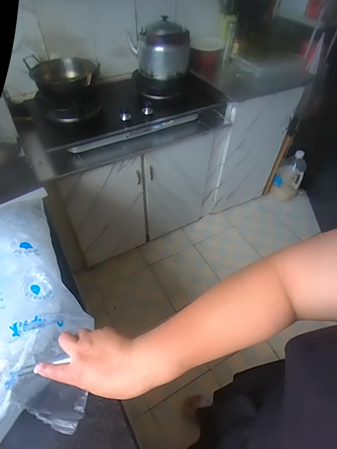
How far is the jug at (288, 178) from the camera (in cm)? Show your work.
Endpoints: (300, 149), (281, 200)
Real size ≈ 34.8 cm
Apparent size = √((300 − 281)² + (200 − 149)²) = 54 px
Focal length ≈ 270 px
Depth = focal length × real size / apparent size = 270 × 34.8 / 54 = 174.0 cm
